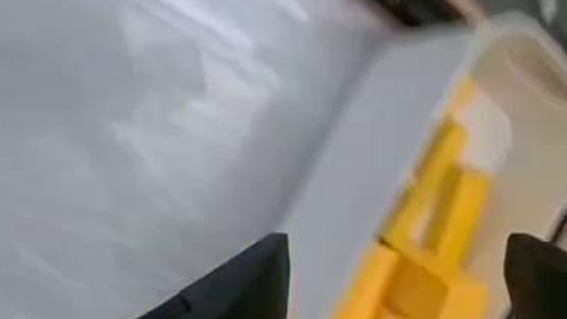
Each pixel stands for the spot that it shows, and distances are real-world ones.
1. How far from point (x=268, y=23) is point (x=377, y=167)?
3.5in
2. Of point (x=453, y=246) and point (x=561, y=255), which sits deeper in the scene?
point (x=453, y=246)
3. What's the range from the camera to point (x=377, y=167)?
8.0in
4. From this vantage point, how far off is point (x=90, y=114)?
8.6in
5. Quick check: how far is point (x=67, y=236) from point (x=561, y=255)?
8.1in
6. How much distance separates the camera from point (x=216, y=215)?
9.9in
